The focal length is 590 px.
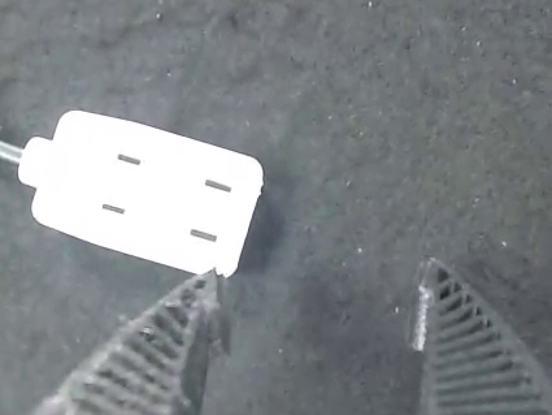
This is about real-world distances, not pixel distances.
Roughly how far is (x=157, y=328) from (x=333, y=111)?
0.264ft

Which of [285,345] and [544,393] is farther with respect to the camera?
[285,345]

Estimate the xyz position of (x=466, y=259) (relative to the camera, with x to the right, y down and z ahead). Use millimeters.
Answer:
(51, 14, 157)

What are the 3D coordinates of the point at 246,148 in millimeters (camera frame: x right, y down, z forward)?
(-8, -16, 158)

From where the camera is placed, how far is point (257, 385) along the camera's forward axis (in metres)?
0.151

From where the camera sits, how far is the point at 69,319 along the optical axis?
0.496 ft

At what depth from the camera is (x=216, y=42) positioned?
6.36 inches

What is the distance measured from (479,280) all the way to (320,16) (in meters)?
0.084

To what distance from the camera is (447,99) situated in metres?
0.163

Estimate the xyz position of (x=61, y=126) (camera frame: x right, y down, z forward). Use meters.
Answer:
(-0.051, -0.019, 0.141)

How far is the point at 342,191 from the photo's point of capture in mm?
158

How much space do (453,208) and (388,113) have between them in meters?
0.031

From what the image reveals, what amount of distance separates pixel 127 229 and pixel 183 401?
52 mm

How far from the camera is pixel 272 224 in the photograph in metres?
0.156

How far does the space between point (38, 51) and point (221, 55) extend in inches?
1.91

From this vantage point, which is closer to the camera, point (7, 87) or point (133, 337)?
point (133, 337)

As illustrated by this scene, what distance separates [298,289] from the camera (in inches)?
6.08

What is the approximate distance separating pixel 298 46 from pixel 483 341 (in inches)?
3.75

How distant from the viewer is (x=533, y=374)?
94 mm

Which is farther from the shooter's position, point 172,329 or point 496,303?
point 496,303

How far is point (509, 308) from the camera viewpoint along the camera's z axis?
157 mm
